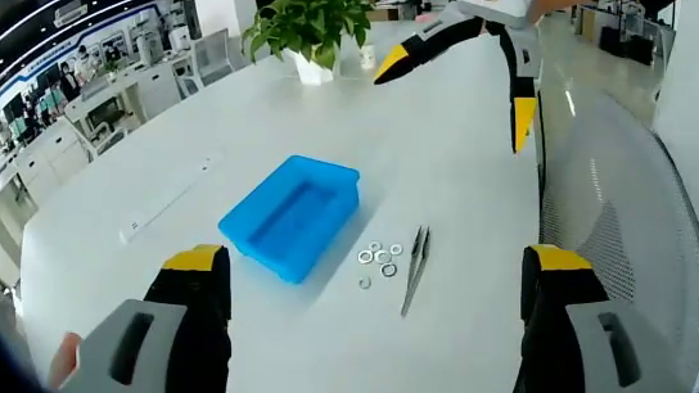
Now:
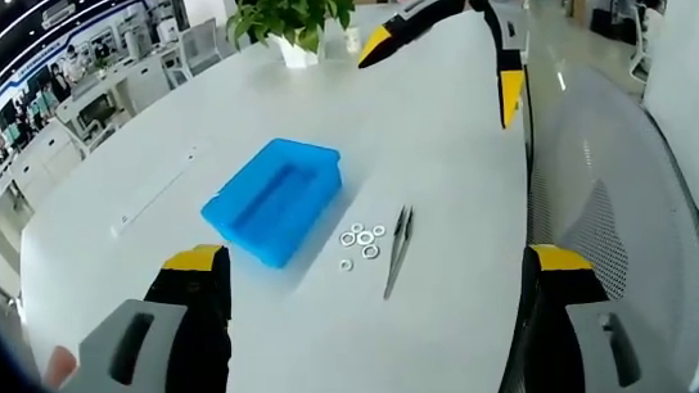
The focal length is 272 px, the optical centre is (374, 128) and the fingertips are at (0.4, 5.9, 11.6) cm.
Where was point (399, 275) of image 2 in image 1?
[416, 294]
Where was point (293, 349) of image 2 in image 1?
[309, 363]
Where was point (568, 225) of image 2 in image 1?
[577, 245]
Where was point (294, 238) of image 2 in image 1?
[312, 255]
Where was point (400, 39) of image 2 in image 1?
[416, 58]
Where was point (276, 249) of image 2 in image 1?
[294, 265]
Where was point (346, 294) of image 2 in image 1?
[362, 311]
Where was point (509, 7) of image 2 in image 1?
[524, 34]
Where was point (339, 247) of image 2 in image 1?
[357, 264]
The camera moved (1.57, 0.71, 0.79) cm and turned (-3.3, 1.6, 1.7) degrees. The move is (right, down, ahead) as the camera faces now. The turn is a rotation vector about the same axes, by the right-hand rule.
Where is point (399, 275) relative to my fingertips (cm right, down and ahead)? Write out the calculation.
In image 1: (416, 294)
Lens distortion: too large to triangulate
Estimated depth ≈ 24.9 cm
Right of the camera ≈ 2.6 cm
Down from the camera ≈ 15.0 cm
Offset = (right, down, depth) - fingertips = (2.6, 15.0, 24.9) - (0.4, 5.9, 11.6) = (2.2, 9.1, 13.3) cm
Would the fingertips close on that exact spot? no
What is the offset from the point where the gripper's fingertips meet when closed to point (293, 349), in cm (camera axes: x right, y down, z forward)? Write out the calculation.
In image 1: (309, 363)
Lens distortion: too large to triangulate
Estimated depth ≈ 18.4 cm
Right of the camera ≈ -7.6 cm
Down from the camera ≈ 20.8 cm
Offset = (right, down, depth) - fingertips = (-7.6, 20.8, 18.4) - (0.4, 5.9, 11.6) = (-8.0, 14.9, 6.8) cm
Would the fingertips close on that exact spot? no
